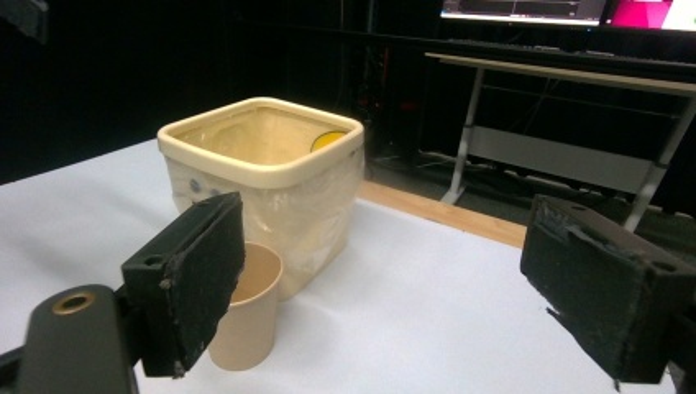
So how far away from us is pixel (51,86) in this picture (metres)? Answer: 0.725
How far apart are the tub near (263,186) and pixel (224,209) in real space, point to point (metres)? Not visible? Then just say absent. Answer: 0.191
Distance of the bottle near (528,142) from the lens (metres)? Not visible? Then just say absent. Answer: absent
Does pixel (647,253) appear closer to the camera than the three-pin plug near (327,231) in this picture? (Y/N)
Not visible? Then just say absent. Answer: absent
What is the distance between pixel (675,247) and pixel (473,130), measured point to point (metres)? Answer: 1.064
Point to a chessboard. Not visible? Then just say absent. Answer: absent
